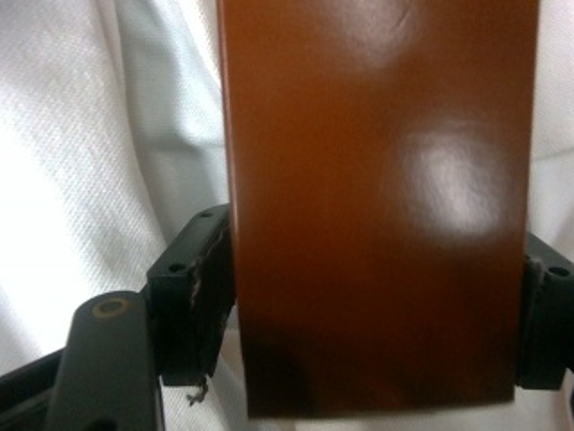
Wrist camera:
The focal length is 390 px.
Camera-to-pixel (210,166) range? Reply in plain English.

About 12.4 cm.

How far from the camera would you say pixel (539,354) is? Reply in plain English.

6.7 cm from the camera.

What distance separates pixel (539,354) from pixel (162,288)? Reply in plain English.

The distance is about 6.7 cm.

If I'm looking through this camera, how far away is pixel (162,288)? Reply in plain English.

Roughly 6.8 cm.

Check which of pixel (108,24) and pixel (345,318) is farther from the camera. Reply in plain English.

Probably pixel (108,24).

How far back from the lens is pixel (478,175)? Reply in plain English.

5.9 cm.

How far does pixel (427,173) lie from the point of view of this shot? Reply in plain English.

I'd say 5.9 cm.

